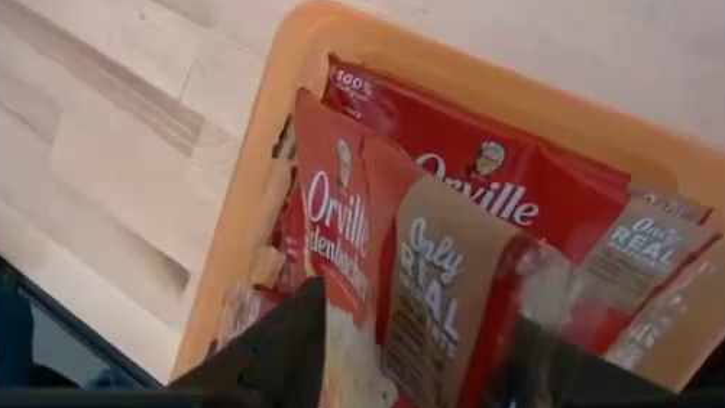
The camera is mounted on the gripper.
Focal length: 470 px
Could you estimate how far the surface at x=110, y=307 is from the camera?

approx. 12.4 in

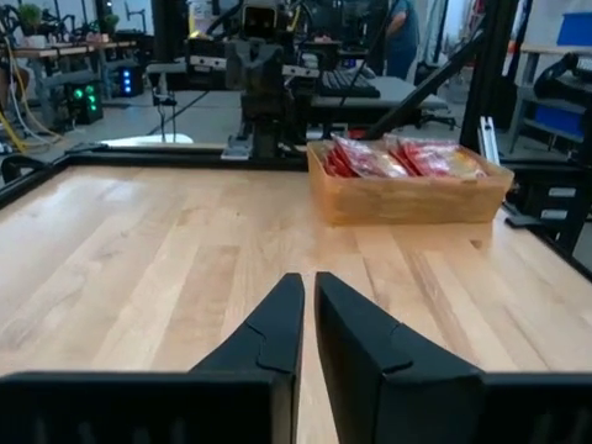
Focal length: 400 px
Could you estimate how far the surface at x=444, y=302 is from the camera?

approx. 15.5 in

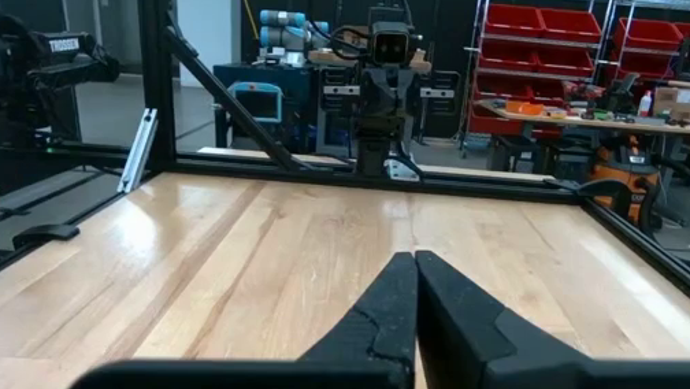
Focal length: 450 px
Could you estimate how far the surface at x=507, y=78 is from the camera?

approx. 136.2 in

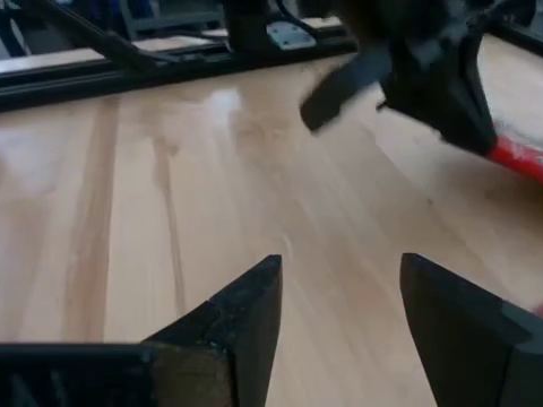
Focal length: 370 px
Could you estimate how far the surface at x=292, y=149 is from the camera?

approx. 12.9 in

